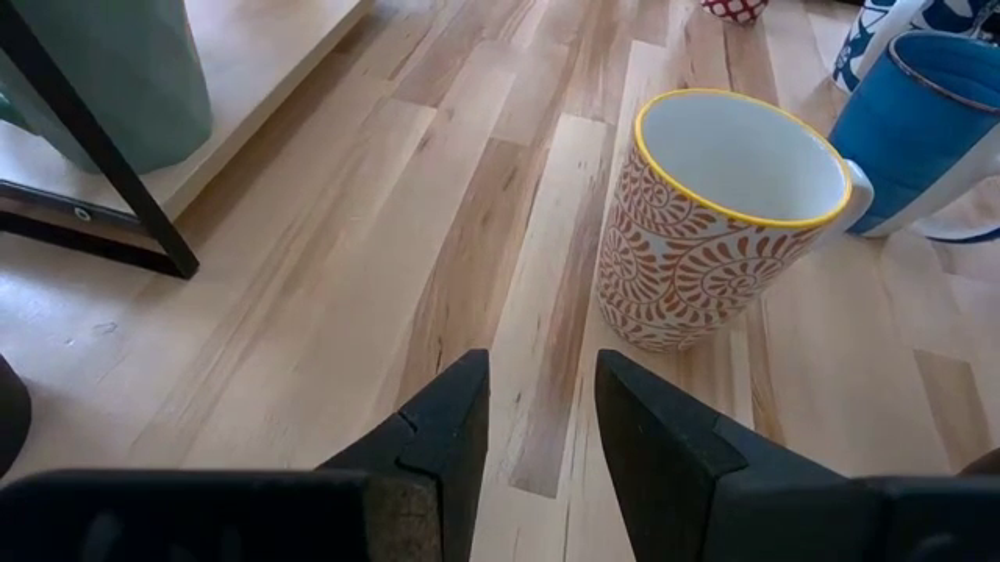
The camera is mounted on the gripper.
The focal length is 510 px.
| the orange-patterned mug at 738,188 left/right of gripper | Right |
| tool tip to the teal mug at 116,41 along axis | 4.7 inches |
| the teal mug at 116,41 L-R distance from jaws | Left: 6.4 inches |
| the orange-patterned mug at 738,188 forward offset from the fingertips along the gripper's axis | 5.8 inches |
